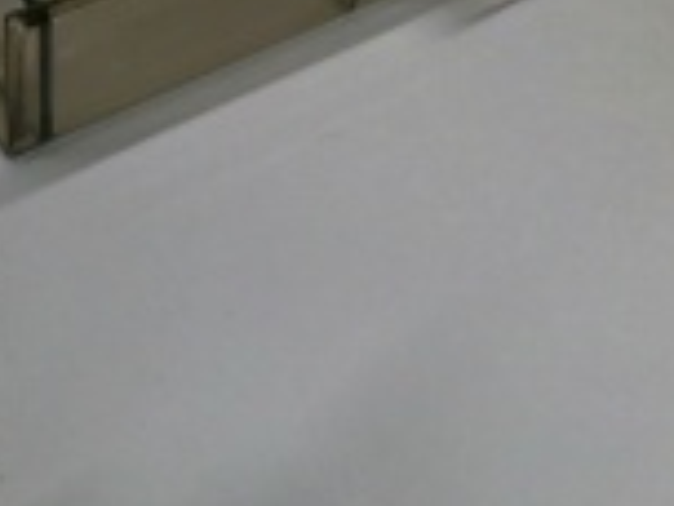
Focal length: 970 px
What distance is point (649,432) from the camera at?
A) 157 millimetres
B) 74 millimetres
A)
Taking 420 millimetres as the threshold, is point (268,219) beyond it from the camera?
A) No
B) Yes
A)
How far does the camera sit from point (498,148)?
A) 191 millimetres
B) 102 millimetres
A)
